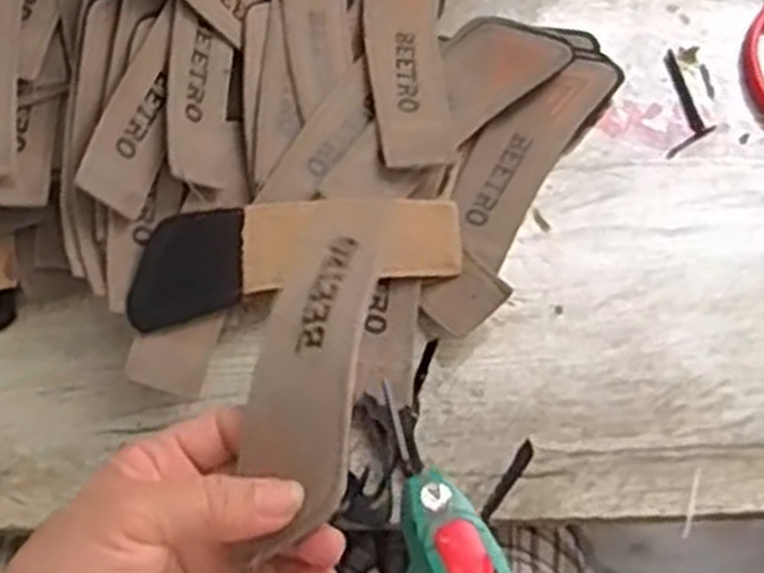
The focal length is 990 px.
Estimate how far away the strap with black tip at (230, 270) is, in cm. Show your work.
Edge pixels: (131, 281), (459, 219)
Physical span ≈ 16.6 cm
Apparent span = √((459 - 131)² + (281 - 219)²) = 334 px
Distance = focal length · physical span / apparent span = 990 · 16.6 / 334 = 49.2 cm
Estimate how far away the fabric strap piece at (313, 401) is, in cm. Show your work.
Edge pixels: (336, 201), (275, 556)
Physical span ≈ 13.4 cm
Apparent span = √((336 - 275)² + (556 - 201)²) = 360 px
Distance = focal length · physical span / apparent span = 990 · 13.4 / 360 = 36.9 cm
